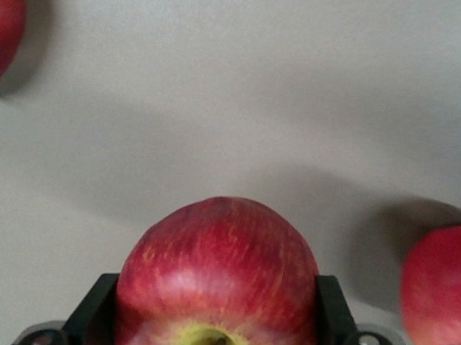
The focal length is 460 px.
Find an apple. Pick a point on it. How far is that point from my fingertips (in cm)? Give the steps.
Where the fingertips would meet: pixel (217, 309), depth ≈ 16.4 cm
Apple: pixel (217, 302), depth ≈ 12.8 cm
Forward = object depth − fingertip depth = 12.8 − 16.4 = -3.6 cm
Right of the fingertips ≈ 0.2 cm
Down from the fingertips ≈ -1.6 cm
Straight-line distance = √(forward² + right² + down²) = √((-3.6)² + 0.2² + (-1.6)²) = 3.9 cm
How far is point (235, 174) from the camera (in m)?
0.27
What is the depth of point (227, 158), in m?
0.27
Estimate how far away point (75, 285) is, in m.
0.30
